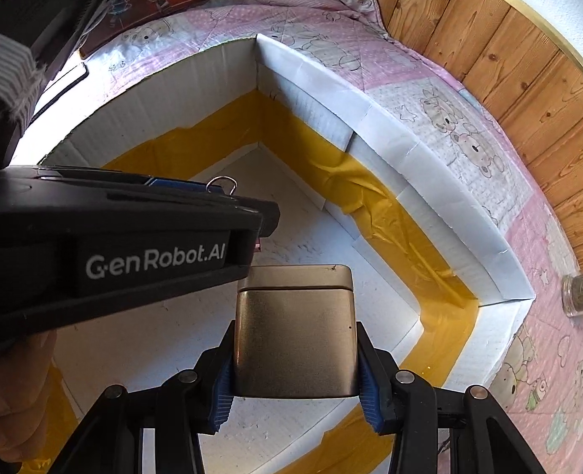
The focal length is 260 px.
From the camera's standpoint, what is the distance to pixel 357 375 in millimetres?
82

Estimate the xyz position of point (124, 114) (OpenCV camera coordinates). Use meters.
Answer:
(-0.093, -0.071, 0.111)

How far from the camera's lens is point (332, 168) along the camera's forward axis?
0.167 m

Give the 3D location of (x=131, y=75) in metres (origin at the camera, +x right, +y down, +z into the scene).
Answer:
(-0.240, -0.250, 0.281)

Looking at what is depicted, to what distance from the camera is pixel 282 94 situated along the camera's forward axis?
0.501 ft

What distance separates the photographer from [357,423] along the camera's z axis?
0.127 metres

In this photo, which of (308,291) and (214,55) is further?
(214,55)

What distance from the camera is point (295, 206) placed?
218mm

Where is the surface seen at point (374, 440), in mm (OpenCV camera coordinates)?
(44, 106, 101)

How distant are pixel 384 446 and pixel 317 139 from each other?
0.592ft

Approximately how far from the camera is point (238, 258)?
6.1cm

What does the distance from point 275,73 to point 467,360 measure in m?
0.198

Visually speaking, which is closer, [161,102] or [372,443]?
[372,443]

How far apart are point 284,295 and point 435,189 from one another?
85 mm

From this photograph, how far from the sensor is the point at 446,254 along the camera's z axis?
128 mm

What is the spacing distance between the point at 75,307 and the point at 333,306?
0.269 ft

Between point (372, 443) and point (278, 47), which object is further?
point (278, 47)

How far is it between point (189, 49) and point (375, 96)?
29.1 centimetres

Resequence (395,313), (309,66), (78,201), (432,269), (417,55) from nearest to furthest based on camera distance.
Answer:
1. (78,201)
2. (309,66)
3. (432,269)
4. (395,313)
5. (417,55)

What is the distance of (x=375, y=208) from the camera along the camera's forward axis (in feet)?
0.523

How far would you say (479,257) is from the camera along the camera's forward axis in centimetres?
10.6

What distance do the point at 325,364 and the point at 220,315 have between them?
12.2 centimetres

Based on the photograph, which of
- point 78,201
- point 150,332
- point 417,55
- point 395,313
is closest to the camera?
point 78,201
